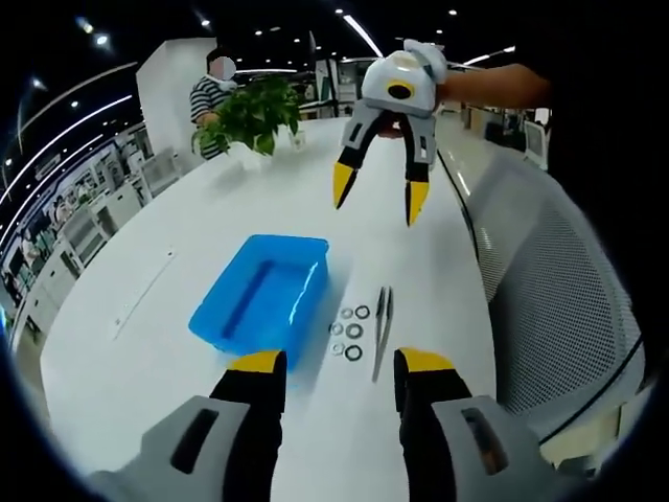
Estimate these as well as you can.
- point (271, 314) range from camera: 26.1 cm.
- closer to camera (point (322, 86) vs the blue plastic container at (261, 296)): The blue plastic container at (261, 296).
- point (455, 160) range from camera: 276.9 cm.
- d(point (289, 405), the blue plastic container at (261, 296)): 15.1 cm.
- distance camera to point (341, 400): 17.9 cm.
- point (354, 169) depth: 22.6 cm.
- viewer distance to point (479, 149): 326.9 cm.
